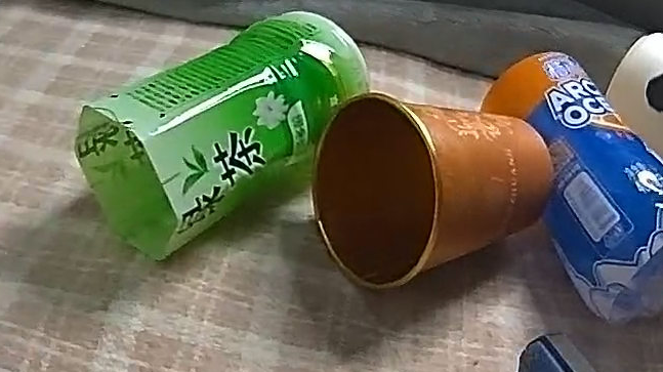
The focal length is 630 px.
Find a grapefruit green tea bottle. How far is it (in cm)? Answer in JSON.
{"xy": [184, 143], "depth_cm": 20.9}
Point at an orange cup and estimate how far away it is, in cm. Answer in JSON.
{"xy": [412, 184], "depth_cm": 25.9}
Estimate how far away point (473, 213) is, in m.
0.215
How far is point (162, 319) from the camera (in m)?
0.215
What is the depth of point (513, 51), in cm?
36.6
